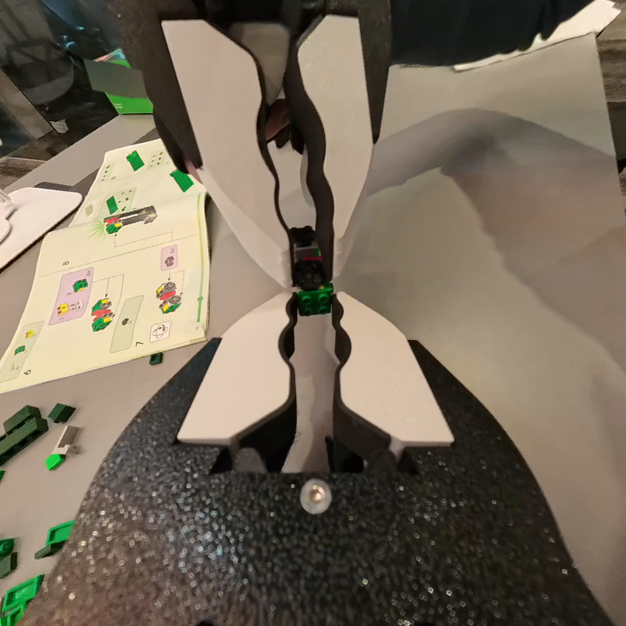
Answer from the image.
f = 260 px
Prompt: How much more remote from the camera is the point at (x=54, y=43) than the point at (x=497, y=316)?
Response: around 195.1 cm

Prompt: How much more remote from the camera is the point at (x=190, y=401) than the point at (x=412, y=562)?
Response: around 3.0 cm

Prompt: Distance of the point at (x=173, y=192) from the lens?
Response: around 31.8 cm

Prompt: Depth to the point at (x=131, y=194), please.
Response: around 33.1 cm

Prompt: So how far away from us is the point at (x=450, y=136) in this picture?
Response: around 28.9 cm

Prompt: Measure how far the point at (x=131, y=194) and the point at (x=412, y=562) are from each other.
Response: around 42.3 cm

